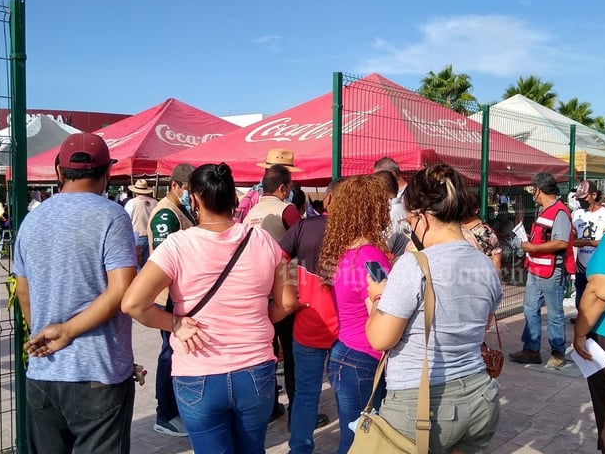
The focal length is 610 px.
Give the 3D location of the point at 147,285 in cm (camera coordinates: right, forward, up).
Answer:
(-59, 238, -22)

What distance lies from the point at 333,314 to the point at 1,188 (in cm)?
225

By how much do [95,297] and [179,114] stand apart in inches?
399

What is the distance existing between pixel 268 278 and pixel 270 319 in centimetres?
32

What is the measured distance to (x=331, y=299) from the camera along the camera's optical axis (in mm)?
3338

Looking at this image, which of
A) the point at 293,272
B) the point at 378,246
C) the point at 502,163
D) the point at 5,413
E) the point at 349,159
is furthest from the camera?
the point at 502,163

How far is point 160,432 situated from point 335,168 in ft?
9.01

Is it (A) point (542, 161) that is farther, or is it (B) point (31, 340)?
(A) point (542, 161)

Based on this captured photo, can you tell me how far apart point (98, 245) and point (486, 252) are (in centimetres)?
270

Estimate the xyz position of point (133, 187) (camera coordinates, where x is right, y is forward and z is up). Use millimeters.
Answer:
(-1992, 7316, 471)

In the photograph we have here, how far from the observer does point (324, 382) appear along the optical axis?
5.49m

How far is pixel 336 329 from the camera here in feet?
11.0

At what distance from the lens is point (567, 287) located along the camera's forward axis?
30.9 ft

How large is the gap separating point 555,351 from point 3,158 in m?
5.10

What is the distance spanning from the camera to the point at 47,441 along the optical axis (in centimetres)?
259

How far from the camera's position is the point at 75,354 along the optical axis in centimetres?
249

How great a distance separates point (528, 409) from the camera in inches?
192

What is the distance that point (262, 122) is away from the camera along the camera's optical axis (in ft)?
30.5

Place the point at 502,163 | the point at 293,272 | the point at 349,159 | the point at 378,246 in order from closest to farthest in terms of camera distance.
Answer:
the point at 378,246 < the point at 293,272 < the point at 349,159 < the point at 502,163

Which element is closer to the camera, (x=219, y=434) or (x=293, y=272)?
(x=219, y=434)

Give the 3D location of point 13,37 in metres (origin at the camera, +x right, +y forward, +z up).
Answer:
(-1.67, 3.60, 1.10)

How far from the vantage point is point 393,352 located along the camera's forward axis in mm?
2315

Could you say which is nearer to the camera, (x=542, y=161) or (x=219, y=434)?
(x=219, y=434)
